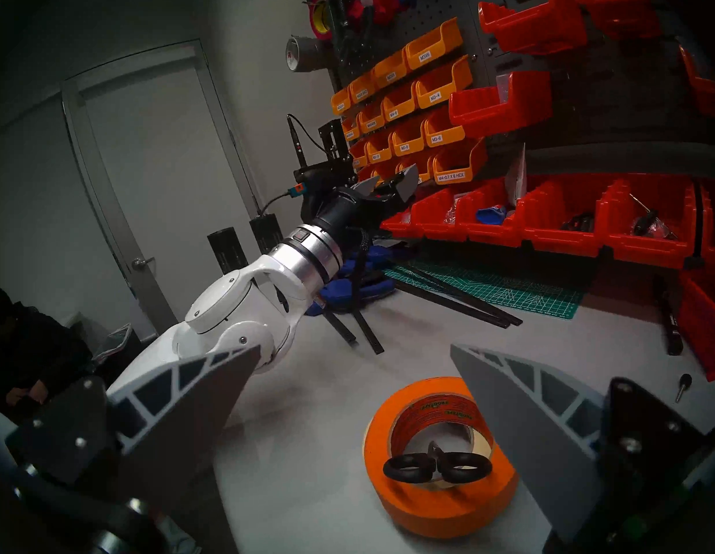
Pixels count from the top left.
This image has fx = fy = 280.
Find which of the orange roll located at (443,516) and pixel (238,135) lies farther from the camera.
pixel (238,135)
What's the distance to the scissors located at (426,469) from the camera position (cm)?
14.9
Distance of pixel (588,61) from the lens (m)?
0.315
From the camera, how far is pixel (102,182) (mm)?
1615
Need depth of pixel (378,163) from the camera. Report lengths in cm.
72.4
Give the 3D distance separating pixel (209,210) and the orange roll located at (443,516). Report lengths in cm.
232.8
